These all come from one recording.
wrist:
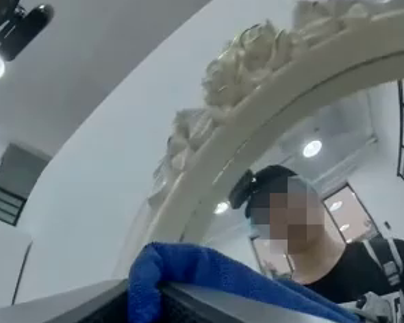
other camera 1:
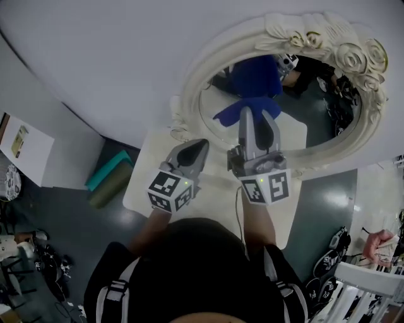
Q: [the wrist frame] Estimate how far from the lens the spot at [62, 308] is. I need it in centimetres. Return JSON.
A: {"estimate_cm": 5.4}
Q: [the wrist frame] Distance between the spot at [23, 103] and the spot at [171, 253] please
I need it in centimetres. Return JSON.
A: {"estimate_cm": 454.8}
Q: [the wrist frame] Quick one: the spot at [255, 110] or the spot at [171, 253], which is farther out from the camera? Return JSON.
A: {"estimate": "spot at [255, 110]"}
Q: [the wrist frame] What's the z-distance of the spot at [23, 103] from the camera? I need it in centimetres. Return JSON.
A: {"estimate_cm": 297.4}
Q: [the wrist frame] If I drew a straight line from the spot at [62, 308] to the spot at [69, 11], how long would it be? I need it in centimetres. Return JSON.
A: {"estimate_cm": 400.0}
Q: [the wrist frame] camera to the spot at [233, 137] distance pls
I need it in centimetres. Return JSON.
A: {"estimate_cm": 20.5}
